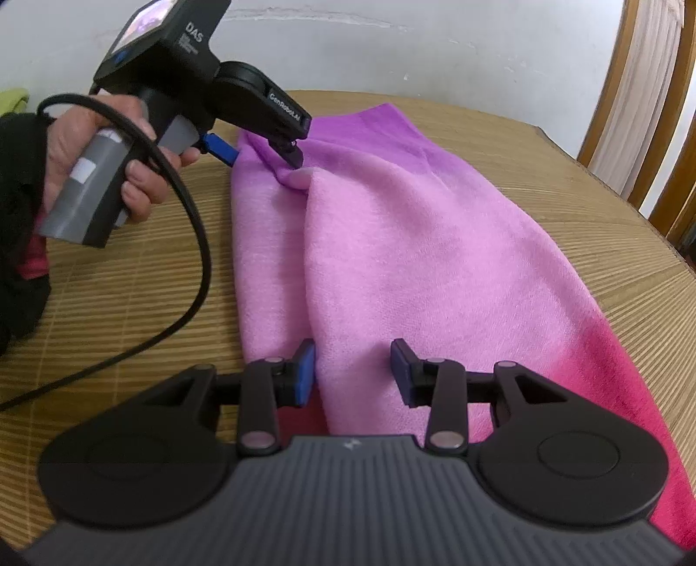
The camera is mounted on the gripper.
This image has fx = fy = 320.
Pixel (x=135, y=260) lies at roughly 19 cm from the camera.
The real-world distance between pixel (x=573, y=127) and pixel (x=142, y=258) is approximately 115 cm.
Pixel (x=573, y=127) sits 73 cm from the camera.
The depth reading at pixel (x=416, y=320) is 16 cm.
